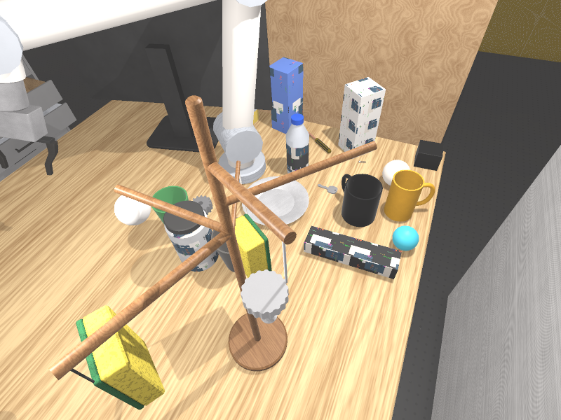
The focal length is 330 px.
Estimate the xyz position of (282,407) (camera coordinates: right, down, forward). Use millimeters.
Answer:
(3, 329, 554)

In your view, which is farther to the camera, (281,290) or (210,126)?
(210,126)

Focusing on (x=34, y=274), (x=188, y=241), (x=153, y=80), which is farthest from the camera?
(x=153, y=80)

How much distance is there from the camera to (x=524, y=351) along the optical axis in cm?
69.0

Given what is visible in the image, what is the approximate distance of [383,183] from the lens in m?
0.880

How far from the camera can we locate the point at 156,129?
1.064 meters

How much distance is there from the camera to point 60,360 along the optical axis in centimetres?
25.1

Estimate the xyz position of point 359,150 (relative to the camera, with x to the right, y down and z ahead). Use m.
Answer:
(0.079, -0.060, 0.334)

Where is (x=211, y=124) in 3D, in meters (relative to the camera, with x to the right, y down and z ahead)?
(-0.222, -0.276, 1.071)

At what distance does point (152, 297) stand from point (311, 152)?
2.444 ft

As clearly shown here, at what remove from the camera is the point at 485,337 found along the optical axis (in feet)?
2.986

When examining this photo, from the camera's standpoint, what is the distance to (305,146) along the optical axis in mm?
834

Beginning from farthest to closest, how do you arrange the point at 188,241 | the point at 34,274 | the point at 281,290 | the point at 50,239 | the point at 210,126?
the point at 210,126, the point at 50,239, the point at 34,274, the point at 188,241, the point at 281,290

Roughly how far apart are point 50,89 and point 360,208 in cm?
187.2

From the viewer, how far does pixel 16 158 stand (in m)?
1.724

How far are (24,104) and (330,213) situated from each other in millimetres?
660

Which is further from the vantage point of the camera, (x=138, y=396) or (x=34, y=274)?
(x=34, y=274)

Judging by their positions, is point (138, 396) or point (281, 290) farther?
point (138, 396)

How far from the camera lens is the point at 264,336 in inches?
24.32

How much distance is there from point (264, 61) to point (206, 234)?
1.523 ft

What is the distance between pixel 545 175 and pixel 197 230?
87.2 cm

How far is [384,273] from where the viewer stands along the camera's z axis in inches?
27.28

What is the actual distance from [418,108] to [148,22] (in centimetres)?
94.7
